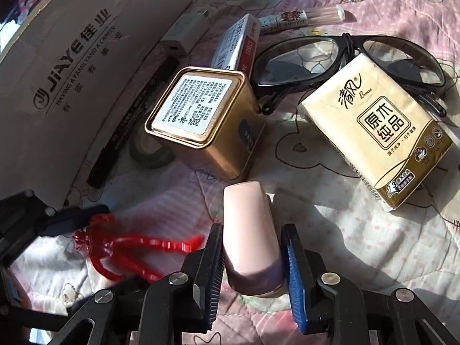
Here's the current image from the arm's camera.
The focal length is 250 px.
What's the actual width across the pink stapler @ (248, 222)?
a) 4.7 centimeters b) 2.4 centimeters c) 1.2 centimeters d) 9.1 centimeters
b
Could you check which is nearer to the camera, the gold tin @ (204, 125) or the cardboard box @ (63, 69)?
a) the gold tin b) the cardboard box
a
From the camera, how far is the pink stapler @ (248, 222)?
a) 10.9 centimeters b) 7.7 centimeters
a
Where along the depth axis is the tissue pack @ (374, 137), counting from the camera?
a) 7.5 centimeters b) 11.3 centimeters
b
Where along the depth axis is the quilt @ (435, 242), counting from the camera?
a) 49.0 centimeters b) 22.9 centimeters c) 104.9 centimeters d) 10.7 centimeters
d
